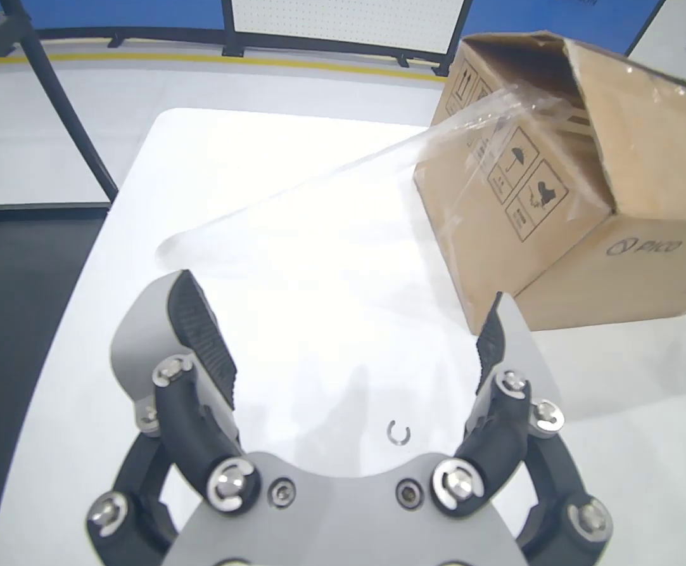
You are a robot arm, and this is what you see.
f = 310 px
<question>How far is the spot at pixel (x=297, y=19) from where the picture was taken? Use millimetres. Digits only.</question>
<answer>1865</answer>
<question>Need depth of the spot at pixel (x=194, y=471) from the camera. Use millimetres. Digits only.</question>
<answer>66</answer>
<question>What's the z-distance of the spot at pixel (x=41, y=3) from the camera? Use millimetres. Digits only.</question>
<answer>1551</answer>
